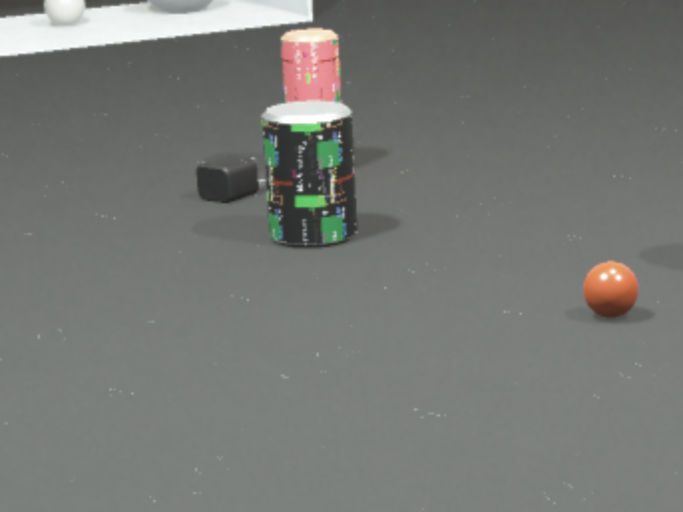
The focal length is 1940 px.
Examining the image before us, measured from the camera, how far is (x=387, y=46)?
255.1 centimetres

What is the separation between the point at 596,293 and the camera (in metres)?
1.371

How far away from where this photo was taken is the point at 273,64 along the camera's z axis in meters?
2.457

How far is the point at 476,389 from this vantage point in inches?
49.46

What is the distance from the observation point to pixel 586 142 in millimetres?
1950

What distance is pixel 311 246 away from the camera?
1607mm
